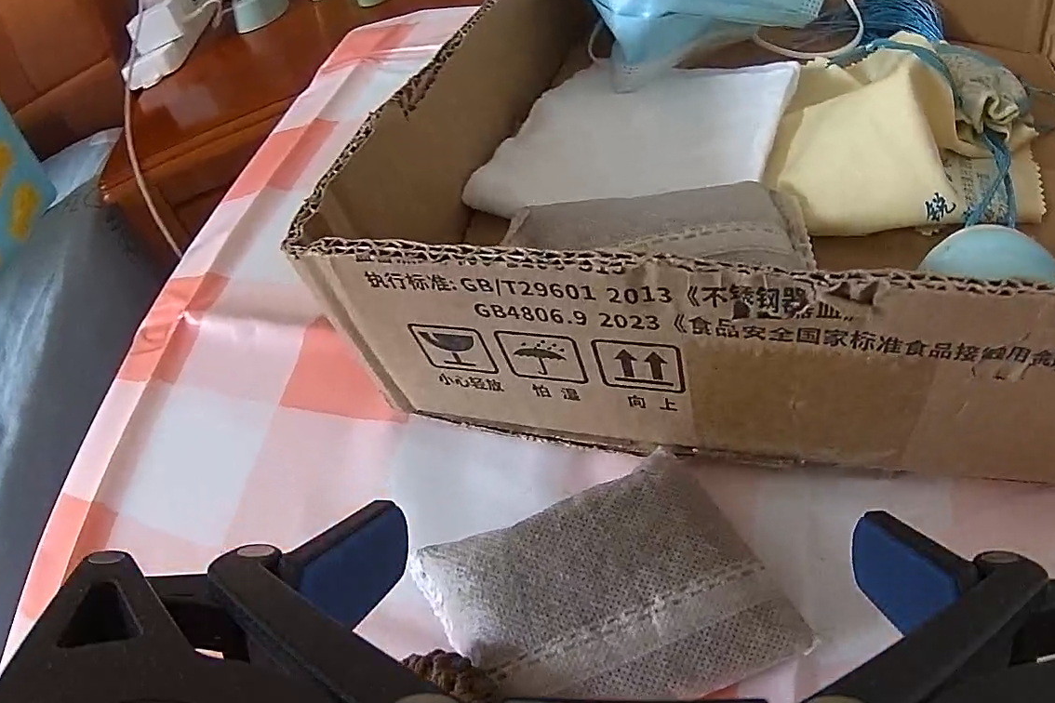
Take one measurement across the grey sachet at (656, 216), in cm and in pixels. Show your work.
Physical size ≈ 8.4 cm
Opposite edges: (528, 207), (804, 228)
Size in the image = sqrt((804 - 528)^2 + (228 - 207)^2) = 277 px
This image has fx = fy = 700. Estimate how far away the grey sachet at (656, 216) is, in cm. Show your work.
Depth = focal length * physical size / size in the image = 700 * 8.4 / 277 = 21.2 cm
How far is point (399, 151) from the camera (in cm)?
19.5
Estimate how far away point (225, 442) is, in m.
0.22
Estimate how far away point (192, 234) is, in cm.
53.7
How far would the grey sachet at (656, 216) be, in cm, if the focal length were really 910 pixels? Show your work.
Depth = focal length * physical size / size in the image = 910 * 8.4 / 277 = 27.6 cm
